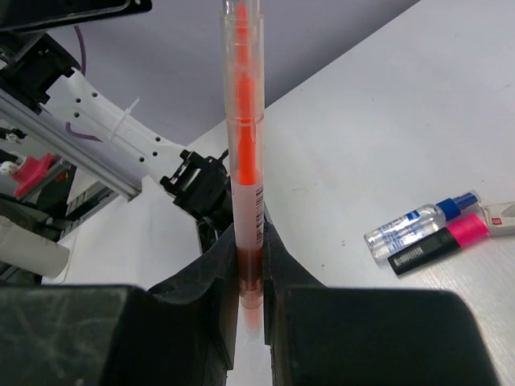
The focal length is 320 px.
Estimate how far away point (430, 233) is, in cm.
35.2
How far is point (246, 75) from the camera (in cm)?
7.0
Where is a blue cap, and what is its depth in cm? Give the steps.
Pixel: (451, 207)
Endpoints: (443, 212), (476, 195)
Size in pixels = √((476 − 443)² + (212 − 195)²) = 37 px
Actual size ≈ 3.9 cm
Distance from the camera = focal length × actual size / size in pixels = 320 × 3.9 / 37 = 33.7 cm
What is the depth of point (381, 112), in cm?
50.9
